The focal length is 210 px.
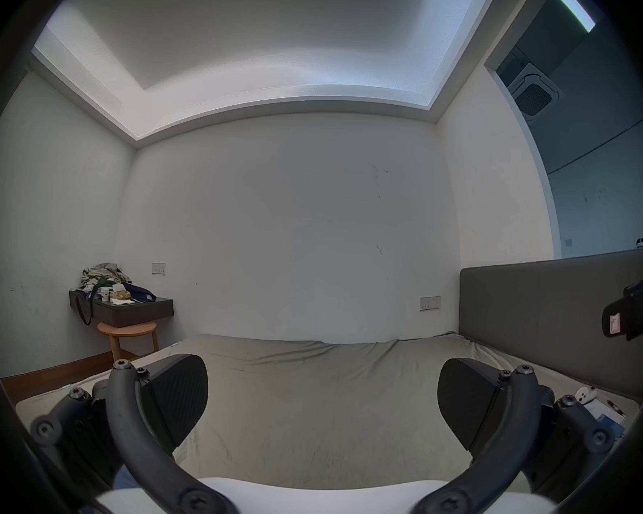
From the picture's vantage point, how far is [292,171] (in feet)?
4.81

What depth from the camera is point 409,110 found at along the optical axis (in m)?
1.39

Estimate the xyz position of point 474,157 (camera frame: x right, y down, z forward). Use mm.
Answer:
(1088, -711, 1079)

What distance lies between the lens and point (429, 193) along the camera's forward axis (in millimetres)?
1423

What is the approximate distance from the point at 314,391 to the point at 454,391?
81.1cm

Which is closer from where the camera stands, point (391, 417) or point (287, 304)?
point (391, 417)

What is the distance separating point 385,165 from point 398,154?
0.17m

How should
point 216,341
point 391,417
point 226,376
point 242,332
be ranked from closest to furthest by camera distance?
1. point 391,417
2. point 226,376
3. point 216,341
4. point 242,332

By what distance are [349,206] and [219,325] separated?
130.3 centimetres

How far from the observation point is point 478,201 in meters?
1.11

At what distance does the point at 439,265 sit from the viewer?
1.37 metres

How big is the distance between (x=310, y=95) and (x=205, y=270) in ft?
5.59

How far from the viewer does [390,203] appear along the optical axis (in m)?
1.42

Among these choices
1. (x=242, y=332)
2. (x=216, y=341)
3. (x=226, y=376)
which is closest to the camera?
(x=226, y=376)

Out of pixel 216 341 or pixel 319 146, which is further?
pixel 319 146

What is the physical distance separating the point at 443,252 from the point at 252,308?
4.792 feet

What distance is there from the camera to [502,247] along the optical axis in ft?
3.02

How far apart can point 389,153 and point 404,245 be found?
2.466 ft

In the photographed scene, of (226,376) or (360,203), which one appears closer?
(226,376)

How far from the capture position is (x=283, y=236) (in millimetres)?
1421

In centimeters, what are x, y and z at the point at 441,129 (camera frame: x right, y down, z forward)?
(109.1, -117.0, 143.2)

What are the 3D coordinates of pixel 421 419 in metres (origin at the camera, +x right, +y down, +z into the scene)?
(0.316, 0.523, 0.468)

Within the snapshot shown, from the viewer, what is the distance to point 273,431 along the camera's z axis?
1.503ft
